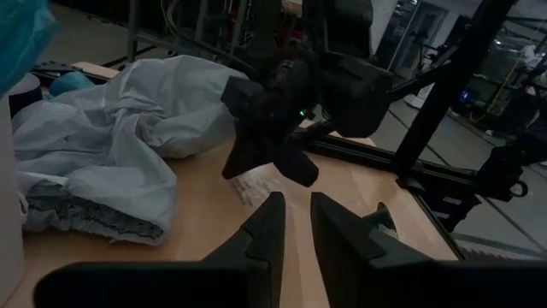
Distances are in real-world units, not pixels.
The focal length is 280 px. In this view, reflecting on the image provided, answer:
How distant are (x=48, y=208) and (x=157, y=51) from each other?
3.314 meters

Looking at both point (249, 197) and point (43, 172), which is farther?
point (249, 197)

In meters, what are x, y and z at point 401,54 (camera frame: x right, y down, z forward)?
(2.084, -1.688, 4.542)

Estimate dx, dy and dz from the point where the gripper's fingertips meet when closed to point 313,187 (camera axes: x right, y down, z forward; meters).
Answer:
(0.052, 0.032, 0.345)

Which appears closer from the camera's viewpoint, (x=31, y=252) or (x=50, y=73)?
(x=31, y=252)

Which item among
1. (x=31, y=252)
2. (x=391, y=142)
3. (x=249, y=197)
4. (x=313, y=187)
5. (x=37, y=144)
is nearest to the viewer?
(x=31, y=252)

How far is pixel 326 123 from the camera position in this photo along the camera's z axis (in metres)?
0.561

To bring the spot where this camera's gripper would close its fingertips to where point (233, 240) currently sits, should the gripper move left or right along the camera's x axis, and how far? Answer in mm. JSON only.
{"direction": "left", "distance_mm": 20}

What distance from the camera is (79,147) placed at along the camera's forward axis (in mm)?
302

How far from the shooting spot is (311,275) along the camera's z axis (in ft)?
0.981

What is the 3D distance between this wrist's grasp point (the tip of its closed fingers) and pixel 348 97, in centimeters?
19.9

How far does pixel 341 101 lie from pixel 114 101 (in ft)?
0.919

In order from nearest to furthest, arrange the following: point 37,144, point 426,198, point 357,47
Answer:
point 37,144 < point 357,47 < point 426,198

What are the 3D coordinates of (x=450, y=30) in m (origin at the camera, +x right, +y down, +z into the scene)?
(2.749, -1.972, 4.281)

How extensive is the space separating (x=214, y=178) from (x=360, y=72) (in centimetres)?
24.1

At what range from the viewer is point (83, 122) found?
311 millimetres

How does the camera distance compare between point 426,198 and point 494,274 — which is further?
point 426,198

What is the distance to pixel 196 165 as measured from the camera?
41.4 cm

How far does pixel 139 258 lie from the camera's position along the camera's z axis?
0.853 ft

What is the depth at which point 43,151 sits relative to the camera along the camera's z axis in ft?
0.899

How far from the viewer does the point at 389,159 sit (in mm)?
607

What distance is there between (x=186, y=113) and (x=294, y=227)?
0.215 metres

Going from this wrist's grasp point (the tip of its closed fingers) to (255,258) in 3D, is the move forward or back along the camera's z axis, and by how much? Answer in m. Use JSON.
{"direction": "back", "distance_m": 0.051}

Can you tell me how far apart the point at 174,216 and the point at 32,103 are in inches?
7.99

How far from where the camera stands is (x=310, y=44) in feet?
1.042

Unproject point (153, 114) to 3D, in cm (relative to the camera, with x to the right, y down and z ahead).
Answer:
(-16.0, -5.5, 36.1)

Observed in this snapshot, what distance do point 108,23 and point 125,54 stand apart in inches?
59.74
